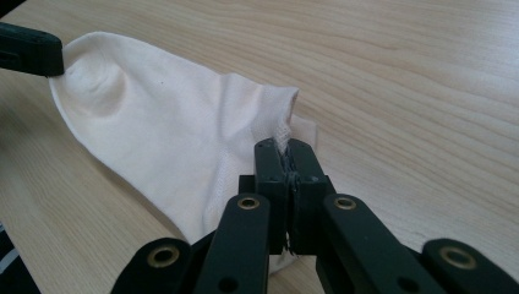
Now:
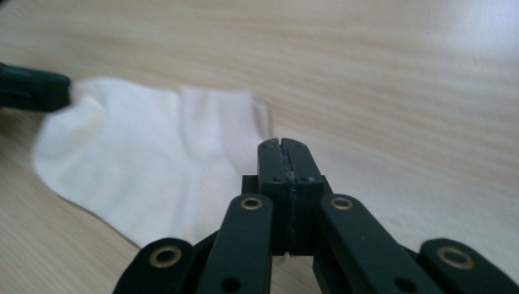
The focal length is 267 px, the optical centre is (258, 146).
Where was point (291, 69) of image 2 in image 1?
[341, 83]
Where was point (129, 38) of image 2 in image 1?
[186, 27]
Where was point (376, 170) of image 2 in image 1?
[408, 187]
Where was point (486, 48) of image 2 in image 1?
out of view
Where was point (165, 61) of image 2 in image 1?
[221, 55]
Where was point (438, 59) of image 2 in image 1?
[479, 96]
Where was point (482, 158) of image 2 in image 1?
[507, 192]
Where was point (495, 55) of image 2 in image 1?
out of view
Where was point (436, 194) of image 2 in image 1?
[460, 216]
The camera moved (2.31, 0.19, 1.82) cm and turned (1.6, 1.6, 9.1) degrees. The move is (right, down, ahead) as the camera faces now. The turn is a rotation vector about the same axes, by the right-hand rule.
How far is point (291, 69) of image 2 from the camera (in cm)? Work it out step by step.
In image 1: (341, 83)
Lens distortion: small
Without the rotation = (341, 83) rotated by (-1.6, -1.6, -9.1) degrees = (322, 80)
Parallax in x = 322 - 291 = 31 px
Pixels from centre = 322 - 258 = 64 px
Depth = (focal length · move right - pixels from centre · move ahead) / parallax = (267 · 2.31 - 64 · 1.82) / 31 = (616.77 - 116.48) / 31 = 500.29 / 31 = 16.1 cm
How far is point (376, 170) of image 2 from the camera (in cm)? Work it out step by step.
In image 1: (408, 187)
Lens distortion: small
Without the rotation = (408, 187) rotated by (-1.6, -1.6, -9.1) degrees = (404, 171)
Parallax in x = 404 - 376 = 28 px
Pixels from centre = 404 - 258 = 146 px
Depth = (focal length · move right - pixels from centre · move ahead) / parallax = (267 · 2.31 - 146 · 1.82) / 28 = (616.77 - 265.72) / 28 = 351.05 / 28 = 12.5 cm
